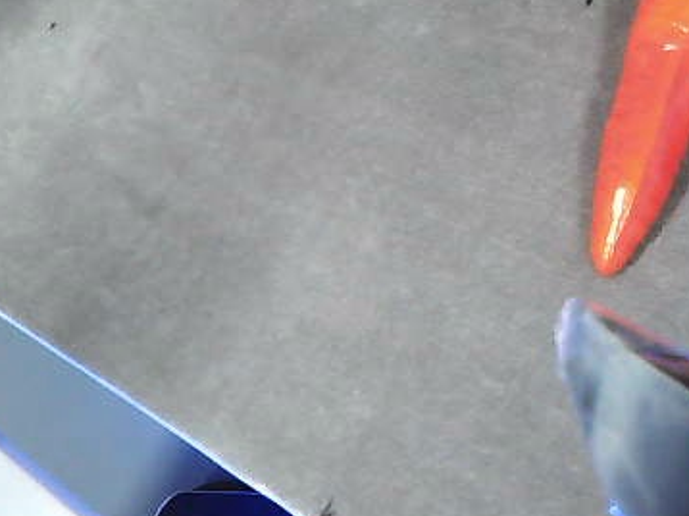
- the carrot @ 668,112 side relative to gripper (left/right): right
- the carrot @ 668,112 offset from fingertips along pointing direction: 20 cm
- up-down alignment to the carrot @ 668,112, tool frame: 3 cm down
